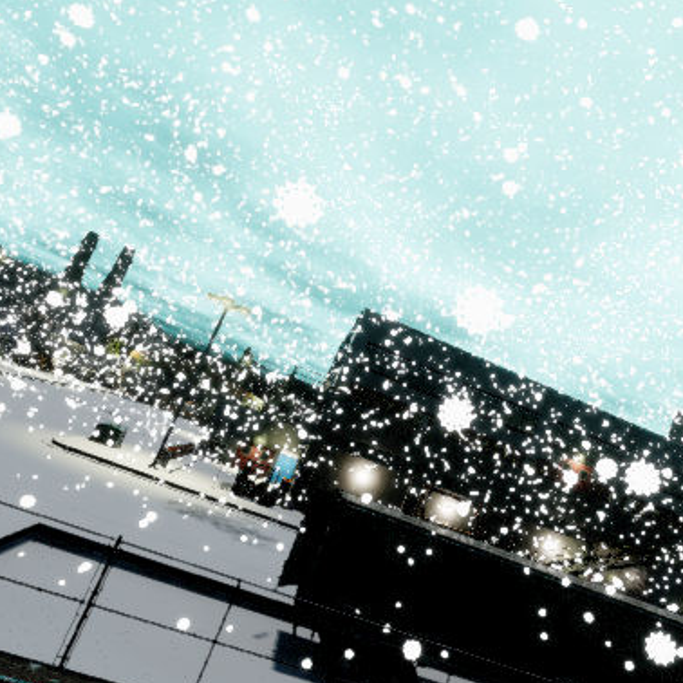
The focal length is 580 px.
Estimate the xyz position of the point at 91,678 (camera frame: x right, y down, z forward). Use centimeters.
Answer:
(-382, 535, 968)

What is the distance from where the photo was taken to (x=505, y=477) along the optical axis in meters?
43.4

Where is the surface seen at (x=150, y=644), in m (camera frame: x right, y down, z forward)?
(-3.79, 6.30, 12.52)

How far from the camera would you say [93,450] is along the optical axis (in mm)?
31716

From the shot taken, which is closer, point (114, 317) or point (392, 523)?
point (114, 317)

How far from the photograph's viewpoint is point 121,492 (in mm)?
25420

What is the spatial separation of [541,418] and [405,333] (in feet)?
42.0

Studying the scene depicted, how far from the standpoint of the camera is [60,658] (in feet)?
33.3

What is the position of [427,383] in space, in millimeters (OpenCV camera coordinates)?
(6970, 3397, 44088)

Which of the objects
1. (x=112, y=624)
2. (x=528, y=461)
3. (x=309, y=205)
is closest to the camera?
(x=309, y=205)

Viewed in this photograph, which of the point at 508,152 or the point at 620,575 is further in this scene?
the point at 620,575

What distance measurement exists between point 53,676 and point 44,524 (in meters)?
8.00

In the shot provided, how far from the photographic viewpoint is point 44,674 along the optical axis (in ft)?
30.6

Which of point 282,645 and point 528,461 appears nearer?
point 282,645

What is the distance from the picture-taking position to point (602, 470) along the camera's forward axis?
325 centimetres

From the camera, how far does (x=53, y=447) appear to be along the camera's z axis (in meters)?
30.2

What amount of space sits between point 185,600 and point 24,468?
1110 centimetres

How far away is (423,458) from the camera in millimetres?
42912

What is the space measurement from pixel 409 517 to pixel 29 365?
77.0 meters

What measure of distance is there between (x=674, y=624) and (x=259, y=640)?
1065 centimetres

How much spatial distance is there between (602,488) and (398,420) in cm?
1641

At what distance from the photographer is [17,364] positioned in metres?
79.6

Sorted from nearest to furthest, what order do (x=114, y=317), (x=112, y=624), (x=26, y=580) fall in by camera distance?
(x=114, y=317), (x=112, y=624), (x=26, y=580)
